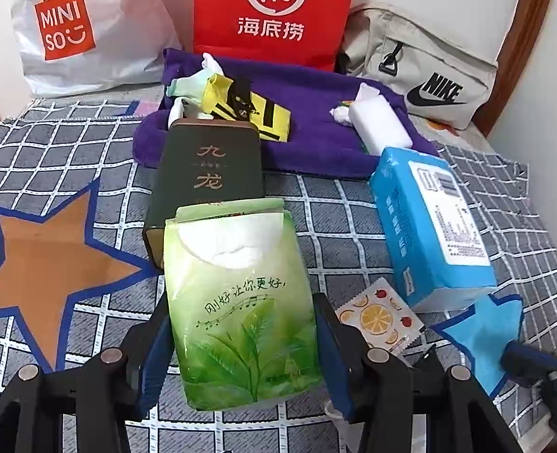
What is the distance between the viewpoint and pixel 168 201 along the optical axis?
0.179 metres

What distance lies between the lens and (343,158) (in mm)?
291

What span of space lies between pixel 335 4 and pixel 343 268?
367 millimetres

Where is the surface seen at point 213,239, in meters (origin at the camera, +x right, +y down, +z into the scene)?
(-0.024, 0.005, 0.109)

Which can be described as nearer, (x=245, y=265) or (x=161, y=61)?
(x=245, y=265)

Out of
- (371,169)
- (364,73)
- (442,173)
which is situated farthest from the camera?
(364,73)

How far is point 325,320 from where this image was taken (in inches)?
3.96

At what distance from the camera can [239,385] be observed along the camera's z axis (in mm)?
95

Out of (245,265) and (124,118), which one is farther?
(124,118)

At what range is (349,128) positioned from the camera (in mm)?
382

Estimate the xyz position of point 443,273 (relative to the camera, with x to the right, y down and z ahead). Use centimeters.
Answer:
(12.8, 3.6, 19.9)

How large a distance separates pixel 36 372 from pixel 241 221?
9.2cm

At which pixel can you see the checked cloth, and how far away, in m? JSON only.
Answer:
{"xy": [344, 226], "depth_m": 0.278}

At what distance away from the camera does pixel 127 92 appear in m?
0.347

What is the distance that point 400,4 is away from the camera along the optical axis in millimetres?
423

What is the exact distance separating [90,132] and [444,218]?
1.284 ft

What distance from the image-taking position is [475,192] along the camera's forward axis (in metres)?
0.381

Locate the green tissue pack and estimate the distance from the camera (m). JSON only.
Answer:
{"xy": [244, 303], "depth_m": 0.103}

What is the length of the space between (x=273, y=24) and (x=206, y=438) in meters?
0.477
